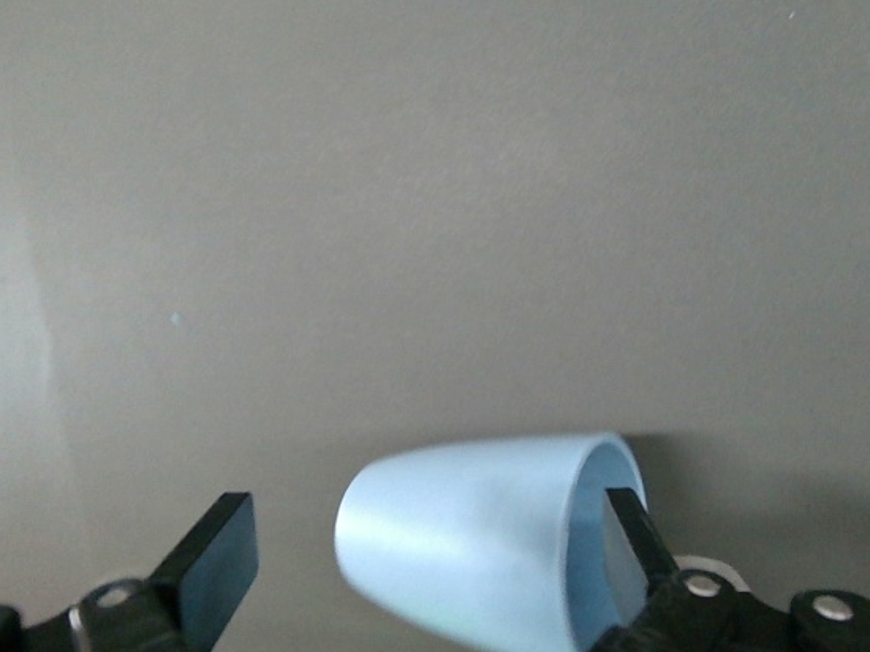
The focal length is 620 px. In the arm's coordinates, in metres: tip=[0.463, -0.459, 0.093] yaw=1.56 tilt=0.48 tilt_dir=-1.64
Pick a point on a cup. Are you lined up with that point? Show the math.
Cup: pixel (465, 546)
Where the gripper would land: (496, 482)
Offset right in the image ≈ -0.006 m
Offset up in the image ≈ -0.018 m
Image right, in the arm's axes = (cos(yaw), sin(yaw)) = (cos(1.56), sin(1.56)) = (0.011, 1.000)
Image up, in the arm's axes = (-sin(yaw), cos(yaw)) = (-1.000, 0.011)
Move = offset right · image right + offset up · image up = -0.006 · (0.011, 1.000) + (-0.018) · (-1.000, 0.011) = (0.018, -0.006) m
New position = tip + move = (0.463, -0.459) + (0.018, -0.006) = (0.481, -0.465) m
Length of the move = √(0.018² + (-0.006)²) = 0.019 m
Lined up (within 0.02 m)? 0.019 < 0.02, so yes
